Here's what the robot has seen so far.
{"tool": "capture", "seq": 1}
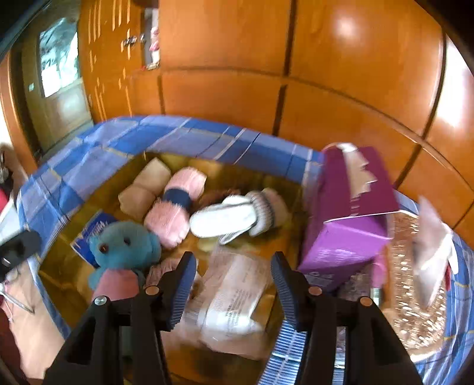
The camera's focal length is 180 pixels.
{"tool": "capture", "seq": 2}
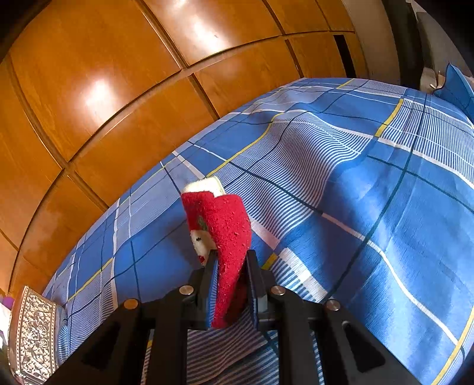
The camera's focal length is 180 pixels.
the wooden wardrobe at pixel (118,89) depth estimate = 298 millimeters
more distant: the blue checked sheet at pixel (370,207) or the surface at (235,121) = The surface at (235,121)
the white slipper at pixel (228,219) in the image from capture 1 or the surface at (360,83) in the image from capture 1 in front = The white slipper at pixel (228,219) in the image from capture 1
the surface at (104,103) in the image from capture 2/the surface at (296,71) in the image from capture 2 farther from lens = The surface at (296,71) in the image from capture 2
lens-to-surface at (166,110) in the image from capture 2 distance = 382 millimeters
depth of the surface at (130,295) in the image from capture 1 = 132 millimeters
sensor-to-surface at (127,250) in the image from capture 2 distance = 211 millimeters
